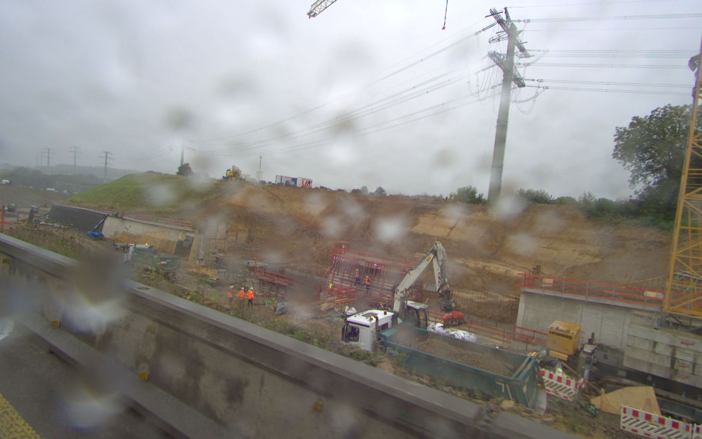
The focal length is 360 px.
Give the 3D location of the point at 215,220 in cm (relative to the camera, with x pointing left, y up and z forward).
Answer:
(2486, 163, 6558)

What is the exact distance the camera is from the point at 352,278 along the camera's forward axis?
3966 cm

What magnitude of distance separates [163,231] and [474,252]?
54569 millimetres

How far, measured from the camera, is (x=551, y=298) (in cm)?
2900

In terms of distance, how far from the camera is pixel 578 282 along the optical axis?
30.3m

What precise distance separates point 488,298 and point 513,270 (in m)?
8.70

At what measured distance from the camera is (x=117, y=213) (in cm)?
7833

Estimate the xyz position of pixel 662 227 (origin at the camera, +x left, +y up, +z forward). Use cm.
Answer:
(-3411, 19, 3971)

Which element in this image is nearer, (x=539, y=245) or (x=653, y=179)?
(x=653, y=179)

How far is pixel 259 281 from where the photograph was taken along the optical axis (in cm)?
4645

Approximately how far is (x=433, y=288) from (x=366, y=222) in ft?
90.3

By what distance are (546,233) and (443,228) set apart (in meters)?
15.0

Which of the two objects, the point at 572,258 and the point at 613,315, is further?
the point at 572,258

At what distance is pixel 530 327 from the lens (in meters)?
29.4

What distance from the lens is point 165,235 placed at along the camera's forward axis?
65616 millimetres

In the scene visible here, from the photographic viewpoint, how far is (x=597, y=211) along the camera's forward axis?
4843 centimetres

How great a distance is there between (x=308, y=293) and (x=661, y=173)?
4359 cm

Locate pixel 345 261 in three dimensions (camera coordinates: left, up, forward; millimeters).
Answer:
(758, -3348, 39376)

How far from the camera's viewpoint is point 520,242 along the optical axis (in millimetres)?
53513

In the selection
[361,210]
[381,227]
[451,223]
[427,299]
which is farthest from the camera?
[361,210]

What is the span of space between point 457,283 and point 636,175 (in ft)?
80.4

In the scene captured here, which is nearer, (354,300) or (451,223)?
(354,300)

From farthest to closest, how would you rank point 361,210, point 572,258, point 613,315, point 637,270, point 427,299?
point 361,210
point 572,258
point 427,299
point 637,270
point 613,315
